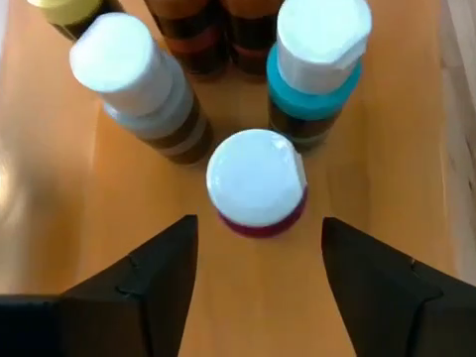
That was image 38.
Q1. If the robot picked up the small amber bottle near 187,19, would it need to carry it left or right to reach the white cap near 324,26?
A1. Right.

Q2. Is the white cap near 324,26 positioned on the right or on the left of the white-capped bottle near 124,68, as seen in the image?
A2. Right.

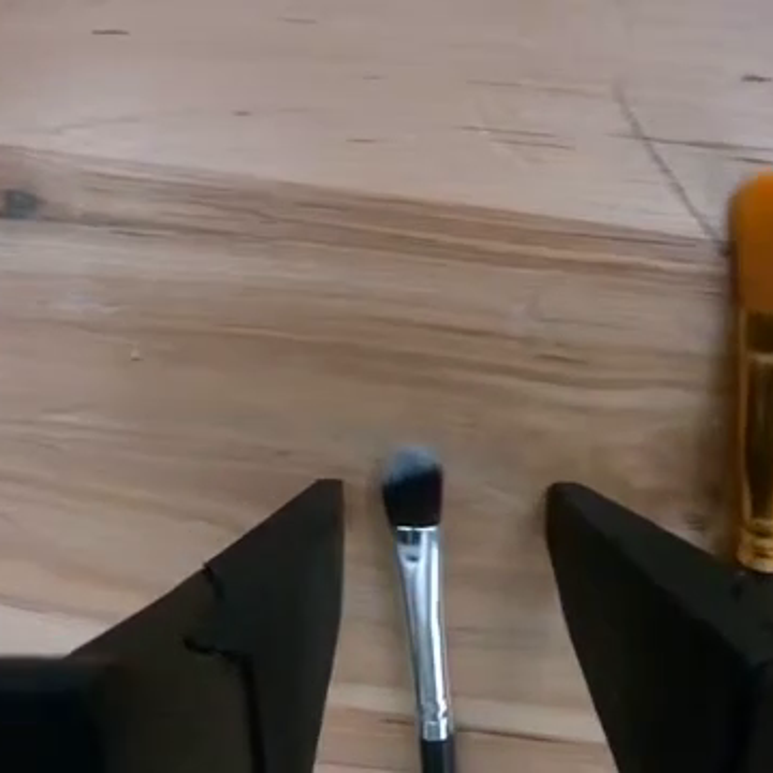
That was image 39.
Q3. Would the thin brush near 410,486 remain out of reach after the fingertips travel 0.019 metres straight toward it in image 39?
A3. No.

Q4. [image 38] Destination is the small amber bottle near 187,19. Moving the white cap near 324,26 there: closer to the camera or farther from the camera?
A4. Farther.

